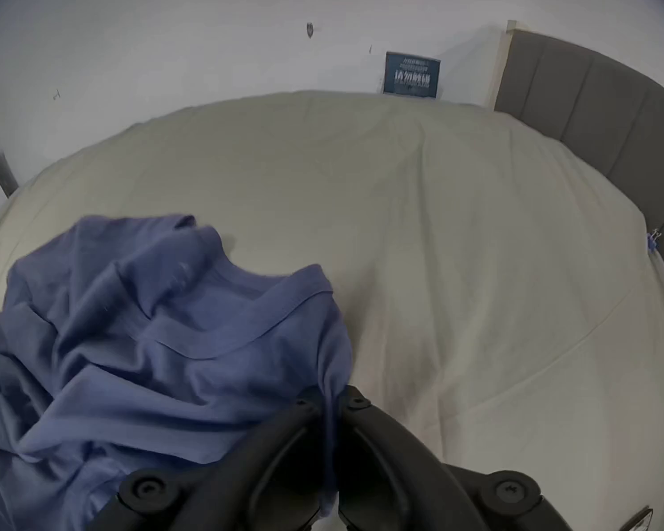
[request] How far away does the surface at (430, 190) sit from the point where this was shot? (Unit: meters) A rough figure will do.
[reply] ~0.23 m
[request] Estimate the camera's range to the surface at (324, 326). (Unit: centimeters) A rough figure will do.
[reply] ~13 cm
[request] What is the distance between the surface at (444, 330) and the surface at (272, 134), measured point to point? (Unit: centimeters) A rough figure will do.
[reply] ~35 cm
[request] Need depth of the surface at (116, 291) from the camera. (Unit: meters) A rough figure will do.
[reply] ~0.14 m
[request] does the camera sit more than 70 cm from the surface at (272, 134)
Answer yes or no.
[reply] no
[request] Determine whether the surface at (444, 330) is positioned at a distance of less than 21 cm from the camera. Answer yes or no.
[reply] yes
